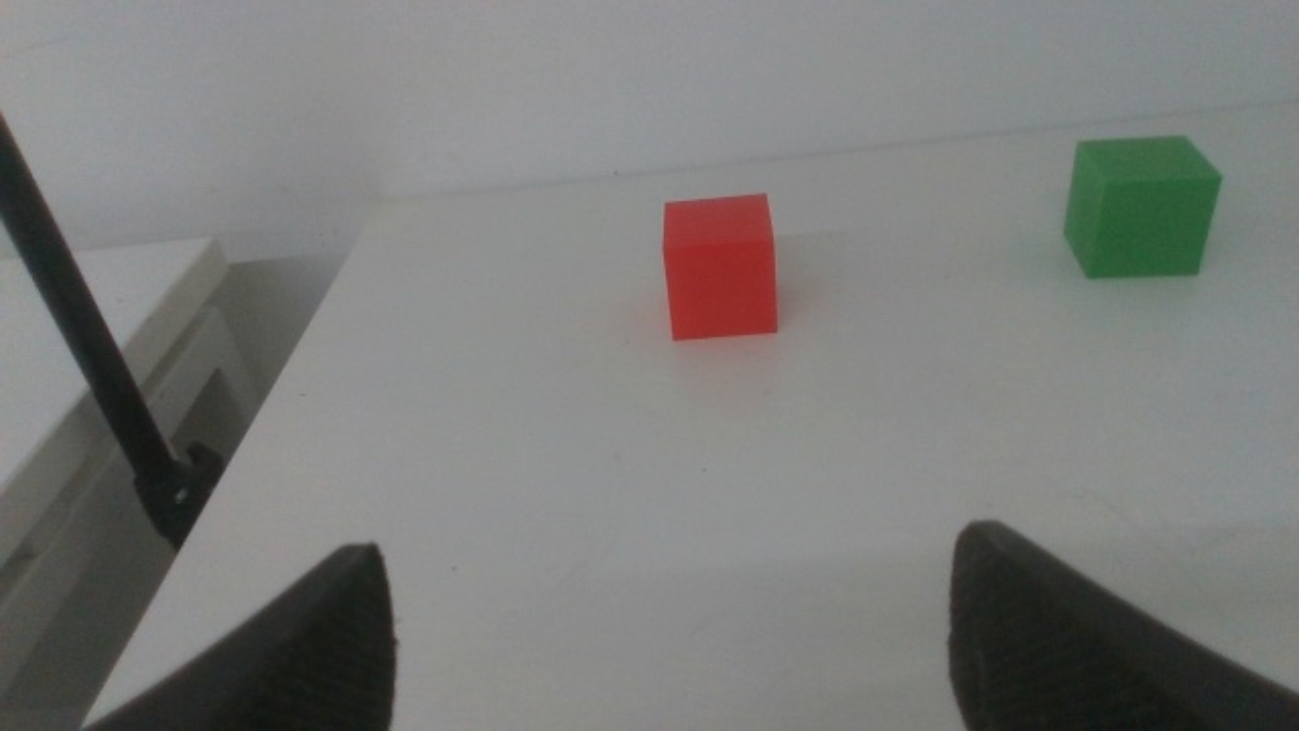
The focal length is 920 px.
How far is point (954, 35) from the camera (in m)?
0.58
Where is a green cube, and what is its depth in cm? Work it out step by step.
Position in the image: (1143, 208)
Endpoints: (1140, 139), (1144, 277)
Apparent span = √((1144 - 1140)² + (277 - 139)²) = 138 px
True span ≈ 6.9 cm
Depth = focal length × true span / apparent span = 920 × 6.9 / 138 = 46.0 cm
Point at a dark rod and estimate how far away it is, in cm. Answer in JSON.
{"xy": [92, 348], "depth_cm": 42.5}
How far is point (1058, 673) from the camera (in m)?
0.09
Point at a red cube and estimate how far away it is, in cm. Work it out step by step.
Position in the image: (723, 264)
Endpoints: (714, 199), (726, 335)
Apparent span = √((726 - 714)² + (335 - 199)²) = 137 px
True span ≈ 6.9 cm
Depth = focal length × true span / apparent span = 920 × 6.9 / 137 = 46.3 cm
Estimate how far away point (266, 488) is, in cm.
38.8
